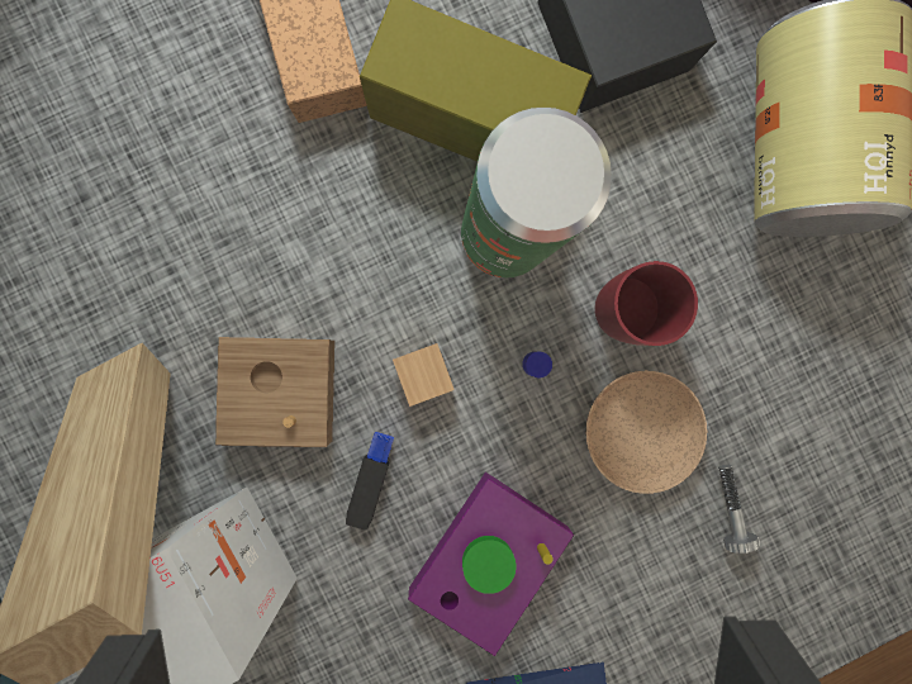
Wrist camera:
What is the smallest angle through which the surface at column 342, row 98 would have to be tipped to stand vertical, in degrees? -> About 0°
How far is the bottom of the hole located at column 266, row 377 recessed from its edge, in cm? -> About 0.6 cm
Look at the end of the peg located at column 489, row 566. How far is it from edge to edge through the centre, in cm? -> About 3.0 cm
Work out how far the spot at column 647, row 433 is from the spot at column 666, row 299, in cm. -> About 8.1 cm
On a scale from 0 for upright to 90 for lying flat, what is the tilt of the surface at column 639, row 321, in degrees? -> About 90°
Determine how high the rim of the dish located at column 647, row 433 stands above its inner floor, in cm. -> About 1.1 cm
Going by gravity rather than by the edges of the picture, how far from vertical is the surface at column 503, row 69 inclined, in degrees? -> About 90°
